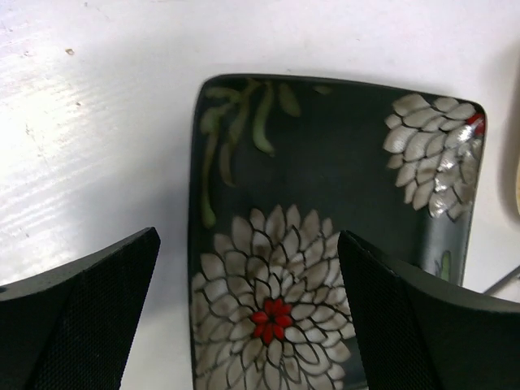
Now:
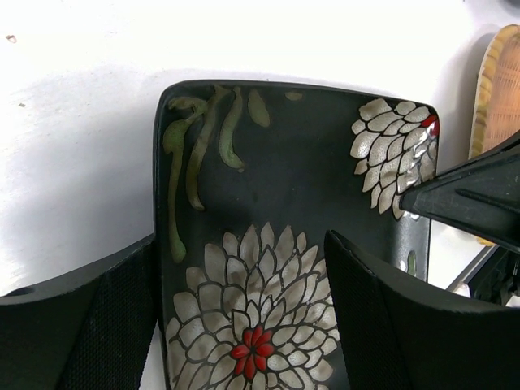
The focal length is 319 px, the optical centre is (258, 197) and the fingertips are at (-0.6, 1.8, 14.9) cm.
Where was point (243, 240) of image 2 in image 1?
[269, 218]
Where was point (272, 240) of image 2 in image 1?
[298, 221]
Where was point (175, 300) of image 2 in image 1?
[202, 258]
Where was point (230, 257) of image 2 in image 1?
[256, 231]
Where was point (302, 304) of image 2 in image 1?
[324, 285]
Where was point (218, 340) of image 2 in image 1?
[240, 303]
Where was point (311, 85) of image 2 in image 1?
[340, 80]
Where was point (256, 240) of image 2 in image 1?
[282, 219]
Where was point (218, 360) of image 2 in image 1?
[239, 320]
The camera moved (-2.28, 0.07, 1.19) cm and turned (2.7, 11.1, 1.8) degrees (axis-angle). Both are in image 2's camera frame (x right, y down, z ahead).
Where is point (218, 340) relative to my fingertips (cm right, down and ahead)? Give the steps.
Same point in image 1: (240, 303)
Lens distortion: small
Corrected for the turn = (240, 303) rotated by (-2.7, -11.1, -1.8) degrees = (179, 325)
Disparity in x = 179 - 218 = -39 px
Pixels from centre = 179 - 258 = -79 px
Depth = (focal length · move right - pixels from centre · move ahead) / disparity = (319 · (-2.28) - (-79) · 1.19) / (-39) = (-727.32 - (-94.01)) / (-39) = -633.31 / (-39) = 16.2 cm
Right of the camera = (x - centre x) · depth / focal length = (218 - 258) · 16.2 / 319 = -2.0 cm
Down from the camera = (y - centre y) · depth / focal length = (340 - 197) · 16.2 / 319 = 7.3 cm
Offset = (right, down, depth) - fingertips = (-2.0, 7.3, 16.2) - (-0.6, 1.8, 14.9) = (-1.4, 5.5, 1.3) cm
Between the fingers? no
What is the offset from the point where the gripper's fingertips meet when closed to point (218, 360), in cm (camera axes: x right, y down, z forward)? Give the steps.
Same point in image 1: (239, 320)
Lens distortion: small
Corrected for the turn = (239, 320) rotated by (-2.7, -11.1, -1.8) degrees = (179, 343)
Disparity in x = 179 - 218 = -39 px
Pixels from centre = 179 - 258 = -79 px
Depth = (focal length · move right - pixels from centre · move ahead) / disparity = (319 · (-2.28) - (-79) · 1.19) / (-39) = (-727.32 - (-94.01)) / (-39) = -633.31 / (-39) = 16.2 cm
Right of the camera = (x - centre x) · depth / focal length = (218 - 258) · 16.2 / 319 = -2.0 cm
Down from the camera = (y - centre y) · depth / focal length = (360 - 197) · 16.2 / 319 = 8.3 cm
Offset = (right, down, depth) - fingertips = (-2.0, 8.3, 16.2) - (-0.6, 1.8, 14.9) = (-1.4, 6.5, 1.3) cm
Between the fingers? no
